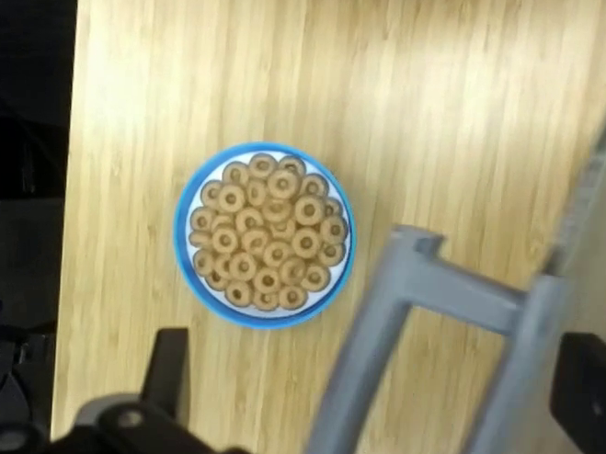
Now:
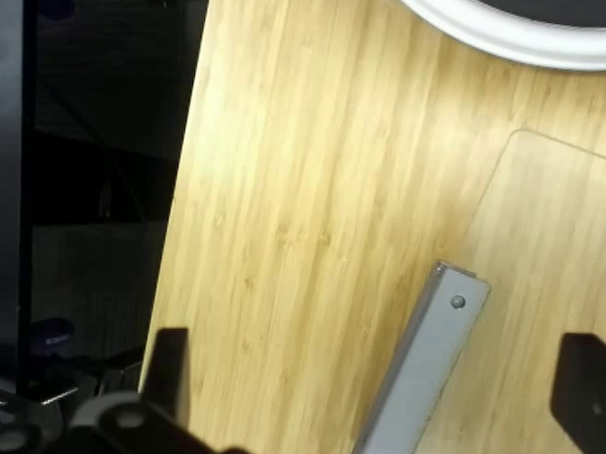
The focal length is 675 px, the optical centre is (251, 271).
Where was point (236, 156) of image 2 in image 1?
[125, 103]
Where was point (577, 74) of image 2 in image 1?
out of view
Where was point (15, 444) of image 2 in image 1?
on the gripper
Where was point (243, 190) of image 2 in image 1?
[135, 137]
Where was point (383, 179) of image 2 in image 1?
[270, 111]
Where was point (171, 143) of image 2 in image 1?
hidden
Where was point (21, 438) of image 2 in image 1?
on the gripper
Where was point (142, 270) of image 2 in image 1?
hidden
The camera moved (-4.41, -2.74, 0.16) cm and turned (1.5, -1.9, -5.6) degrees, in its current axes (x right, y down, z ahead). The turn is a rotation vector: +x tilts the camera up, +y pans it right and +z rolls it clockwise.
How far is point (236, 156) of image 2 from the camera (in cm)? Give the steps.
Same point in image 1: (125, 103)
Lens distortion: small
Corrected for the turn = (125, 103) rotated by (-1.5, 1.9, 5.6) degrees = (165, 112)
Shift in x = 165 - 236 = -71 px
Pixels from centre = 165 - 251 = -86 px
Depth = (focal length * move right - pixels from centre * move ahead) / shift = (675 * (-4.41) - (-86) * 0.16) / (-71) = (-2976.75 - (-13.76)) / (-71) = -2962.99 / (-71) = 41.7 cm
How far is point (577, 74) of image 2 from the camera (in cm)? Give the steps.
Same point in image 1: out of view, so can't triangulate
Estimated depth ≈ 35.9 cm
